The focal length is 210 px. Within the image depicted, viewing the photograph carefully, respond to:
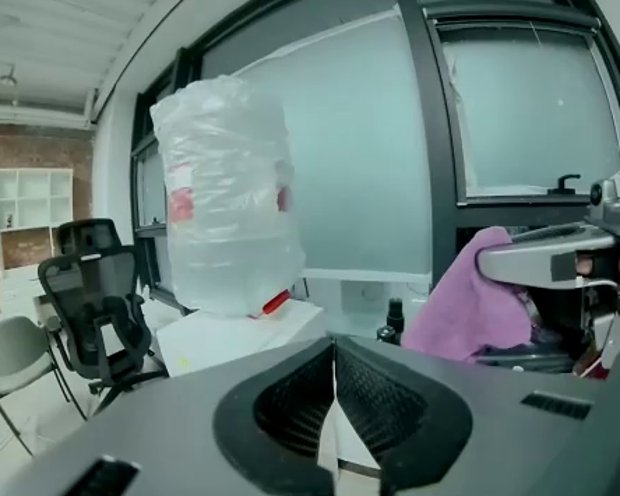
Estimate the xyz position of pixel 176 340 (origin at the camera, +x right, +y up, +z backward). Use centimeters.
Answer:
(-26.4, -18.2, -36.9)

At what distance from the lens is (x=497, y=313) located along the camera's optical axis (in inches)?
4.75

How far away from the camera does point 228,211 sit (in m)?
0.32

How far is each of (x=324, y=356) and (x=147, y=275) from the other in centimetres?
255.6

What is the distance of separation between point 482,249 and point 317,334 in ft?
1.35

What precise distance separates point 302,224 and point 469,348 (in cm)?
88.3

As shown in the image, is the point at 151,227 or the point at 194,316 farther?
the point at 151,227

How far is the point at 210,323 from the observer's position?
0.41m

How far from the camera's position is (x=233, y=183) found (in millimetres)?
317

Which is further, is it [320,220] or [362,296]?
[362,296]

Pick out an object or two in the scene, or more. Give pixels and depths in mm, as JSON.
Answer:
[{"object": "cloth", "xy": [482, 301], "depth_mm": 131}, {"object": "bottle", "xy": [228, 203], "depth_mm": 321}]

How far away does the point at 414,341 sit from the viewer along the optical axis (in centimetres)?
18.0

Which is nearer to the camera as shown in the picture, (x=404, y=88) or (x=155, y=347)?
(x=404, y=88)

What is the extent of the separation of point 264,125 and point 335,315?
3.414 feet

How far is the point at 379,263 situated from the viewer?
32.71 inches

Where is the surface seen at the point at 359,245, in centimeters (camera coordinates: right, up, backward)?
(20.6, 1.1, -86.0)

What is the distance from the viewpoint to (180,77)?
1.25 m

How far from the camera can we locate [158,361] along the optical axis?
4.224ft
